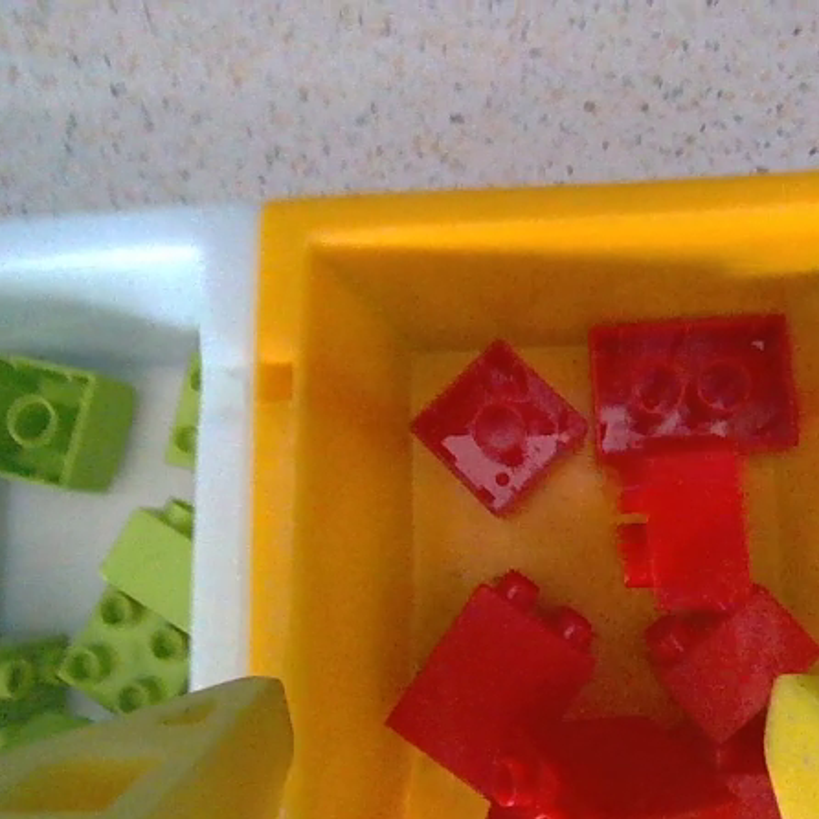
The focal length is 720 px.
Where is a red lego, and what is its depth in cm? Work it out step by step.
Location: (500, 423)
Endpoints: (455, 473), (546, 382)
Size in pixels = √((546 - 455)² + (473 - 382)²) = 129 px
Physical size ≈ 3.2 cm
Distance from the camera = focal length · physical size / size in pixels = 720 · 3.2 / 129 = 17.9 cm
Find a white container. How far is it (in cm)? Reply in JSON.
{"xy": [116, 294], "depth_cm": 15.2}
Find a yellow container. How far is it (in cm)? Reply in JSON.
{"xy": [386, 289], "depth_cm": 14.7}
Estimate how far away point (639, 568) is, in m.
0.17
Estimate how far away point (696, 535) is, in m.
0.16
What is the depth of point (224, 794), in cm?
7.4
